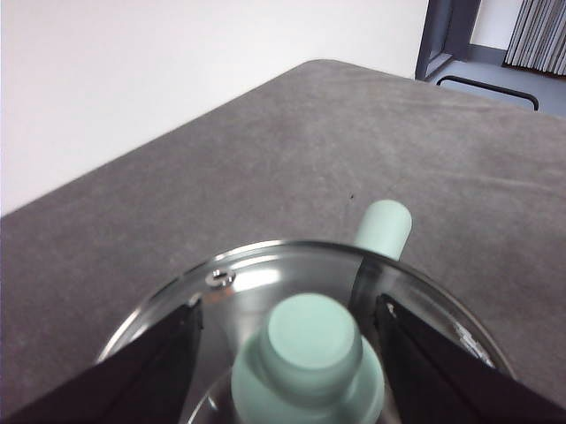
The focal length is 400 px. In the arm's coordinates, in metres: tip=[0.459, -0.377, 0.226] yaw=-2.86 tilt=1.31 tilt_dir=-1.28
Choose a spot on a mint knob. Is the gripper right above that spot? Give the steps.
Mint knob: pixel (306, 340)
Going straight down, the gripper lands at: (293, 312)
Offset right in the picture ≈ 0.004 m
Offset up in the picture ≈ -0.009 m
Picture right, in the arm's axes = (cos(yaw), sin(yaw)) = (cos(-2.86), sin(-2.86)) = (-0.961, -0.278)
Picture up, in the arm's axes = (-sin(yaw), cos(yaw)) = (0.278, -0.961)
Move = offset right × picture right + offset up × picture up = 0.004 × (-0.961, -0.278) + (-0.009) × (0.278, -0.961) = (-0.006, 0.008) m
New position = tip + move = (0.459, -0.377) + (-0.006, 0.008) = (0.453, -0.369) m
Length of the move = √((-0.006)² + 0.008²) = 0.010 m
Lined up (within 0.02 m)? 0.010 < 0.02, so yes
